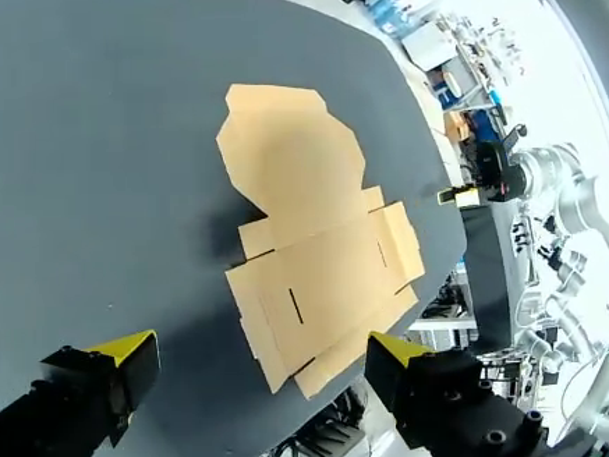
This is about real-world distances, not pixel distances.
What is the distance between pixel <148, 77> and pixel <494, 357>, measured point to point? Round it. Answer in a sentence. A straight line from pixel <148, 77> to pixel <494, 357> would be 248 cm long.
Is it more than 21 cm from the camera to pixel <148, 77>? Yep.
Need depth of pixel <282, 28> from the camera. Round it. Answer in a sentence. Pixel <282, 28> has a depth from the camera of 45 cm.
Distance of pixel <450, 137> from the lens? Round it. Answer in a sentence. Along the camera's viewing axis, pixel <450, 137> is 330 cm out.
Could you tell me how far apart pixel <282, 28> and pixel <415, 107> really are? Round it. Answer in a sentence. A string stretched from pixel <282, 28> to pixel <415, 107> would measure 46 cm.
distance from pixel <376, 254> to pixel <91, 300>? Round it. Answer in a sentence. The estimated distance from pixel <91, 300> to pixel <376, 254> is 39 cm.
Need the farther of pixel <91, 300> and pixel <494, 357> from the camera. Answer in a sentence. Between pixel <91, 300> and pixel <494, 357>, the one lying at greater depth is pixel <494, 357>.
